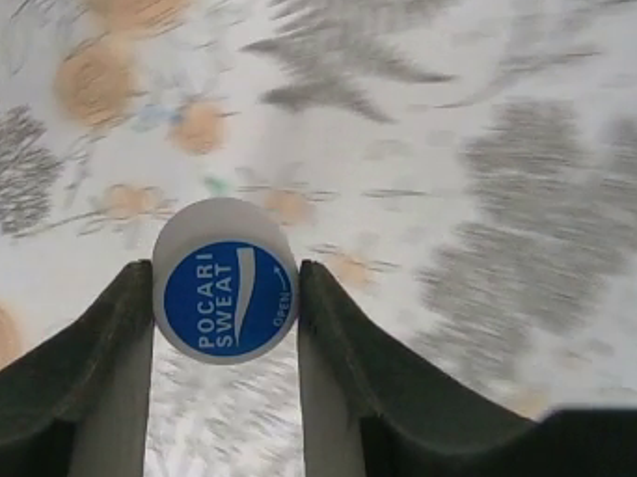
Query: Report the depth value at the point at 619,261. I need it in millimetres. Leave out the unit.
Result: 309
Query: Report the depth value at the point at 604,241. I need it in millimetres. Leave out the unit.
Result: 305
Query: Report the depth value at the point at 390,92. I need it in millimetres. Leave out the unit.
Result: 272
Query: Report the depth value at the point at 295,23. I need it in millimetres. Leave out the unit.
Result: 259
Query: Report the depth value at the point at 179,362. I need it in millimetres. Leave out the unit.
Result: 100
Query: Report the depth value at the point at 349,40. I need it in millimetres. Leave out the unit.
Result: 265
